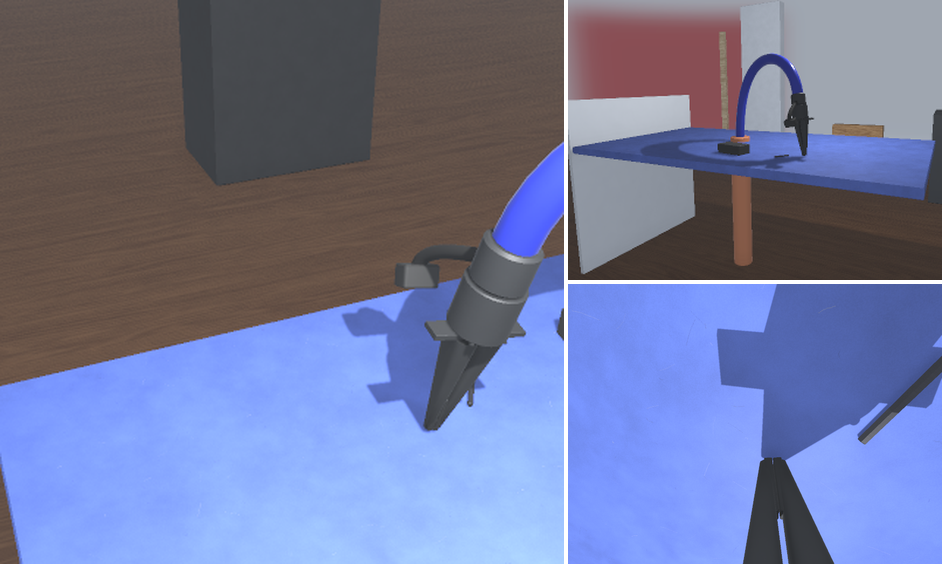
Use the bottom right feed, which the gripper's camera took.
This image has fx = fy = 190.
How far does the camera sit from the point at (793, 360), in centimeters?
10.7 centimeters

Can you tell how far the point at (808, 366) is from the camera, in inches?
4.2 inches

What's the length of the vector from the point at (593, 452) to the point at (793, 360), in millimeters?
182 millimeters

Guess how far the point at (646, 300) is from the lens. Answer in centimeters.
10.8 centimeters

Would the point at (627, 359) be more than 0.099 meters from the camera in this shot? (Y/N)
Y

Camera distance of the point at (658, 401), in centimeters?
13.3 centimeters

